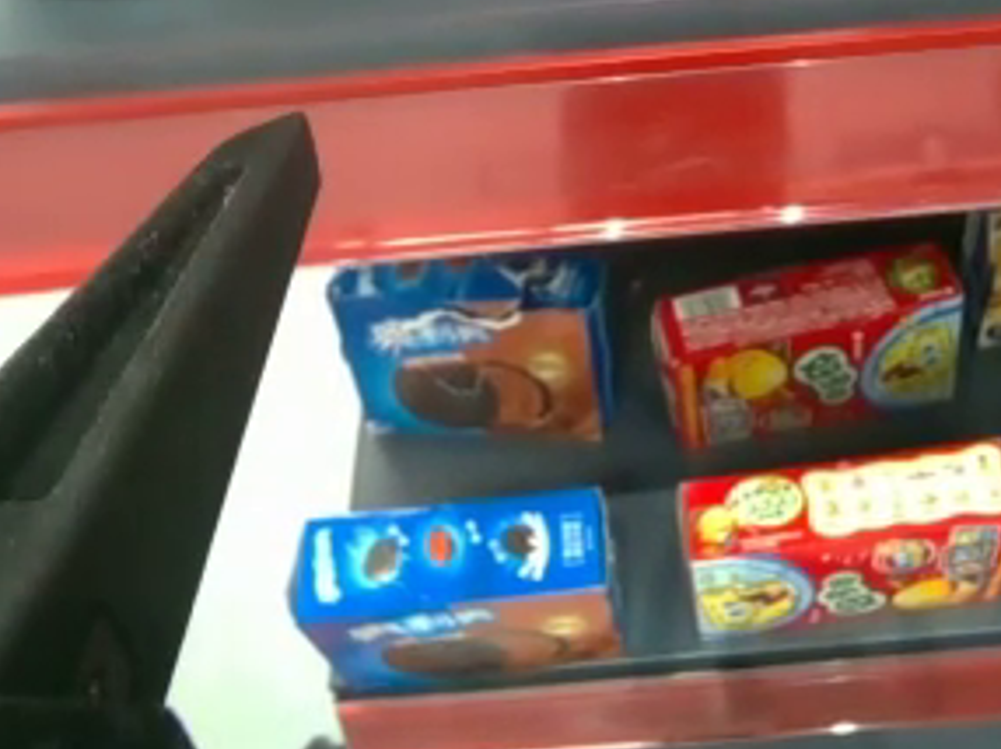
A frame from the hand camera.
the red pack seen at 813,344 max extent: 5.8 inches
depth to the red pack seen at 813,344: 22.2 inches
